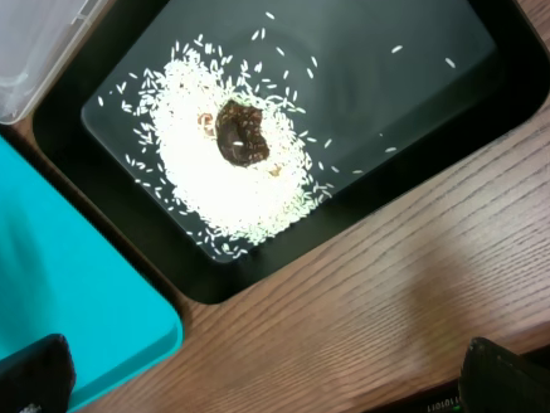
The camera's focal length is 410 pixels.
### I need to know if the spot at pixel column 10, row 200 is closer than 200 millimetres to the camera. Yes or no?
No.

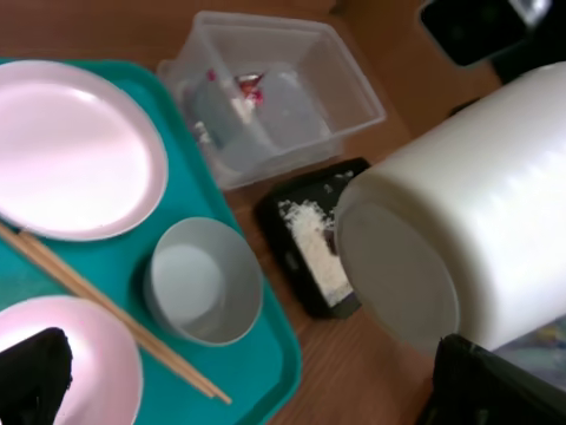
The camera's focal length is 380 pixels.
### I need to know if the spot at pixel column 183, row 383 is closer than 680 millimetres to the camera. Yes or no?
Yes.

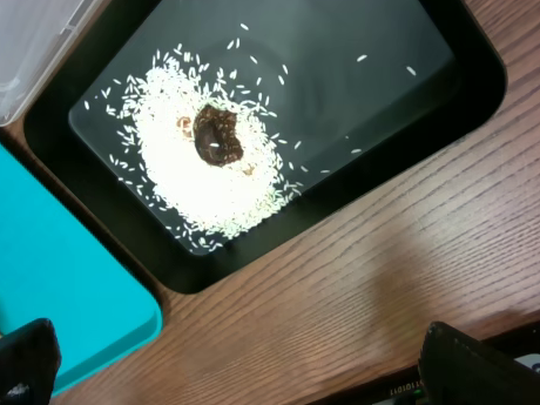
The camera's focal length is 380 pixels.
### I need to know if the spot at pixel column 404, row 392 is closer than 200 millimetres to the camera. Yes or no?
No.

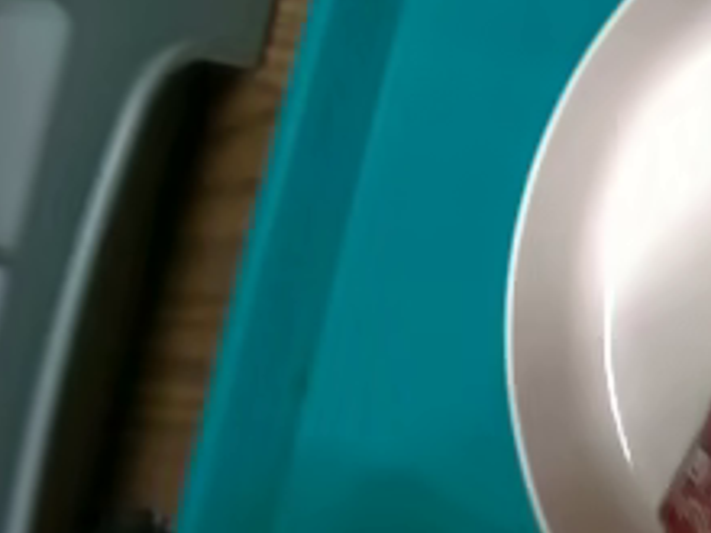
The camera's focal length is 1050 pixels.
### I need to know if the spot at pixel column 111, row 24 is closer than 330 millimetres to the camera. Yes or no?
Yes.

